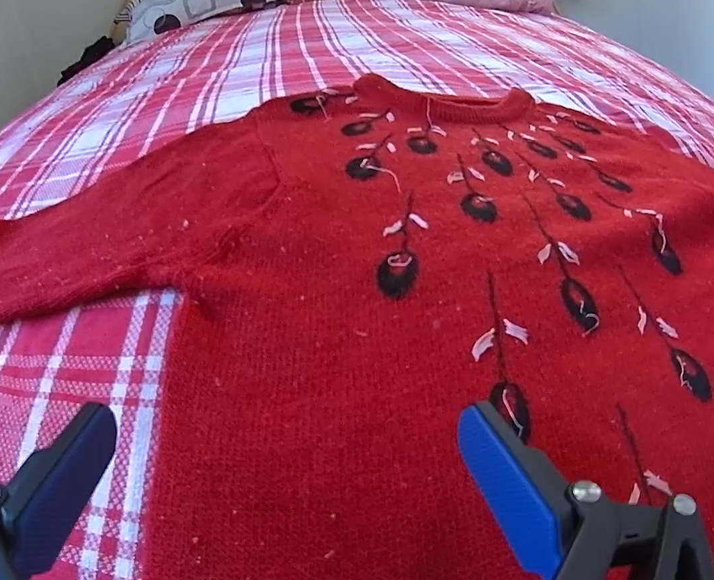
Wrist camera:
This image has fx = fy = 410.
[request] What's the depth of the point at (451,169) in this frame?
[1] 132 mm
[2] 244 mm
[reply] [2]
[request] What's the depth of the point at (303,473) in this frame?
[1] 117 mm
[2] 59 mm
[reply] [1]
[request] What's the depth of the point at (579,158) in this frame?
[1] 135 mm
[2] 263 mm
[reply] [2]
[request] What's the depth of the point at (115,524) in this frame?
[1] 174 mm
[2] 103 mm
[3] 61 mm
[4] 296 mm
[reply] [2]
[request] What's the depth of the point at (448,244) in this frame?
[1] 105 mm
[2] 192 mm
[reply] [2]
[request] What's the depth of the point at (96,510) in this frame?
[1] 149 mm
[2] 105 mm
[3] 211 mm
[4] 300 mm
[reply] [2]
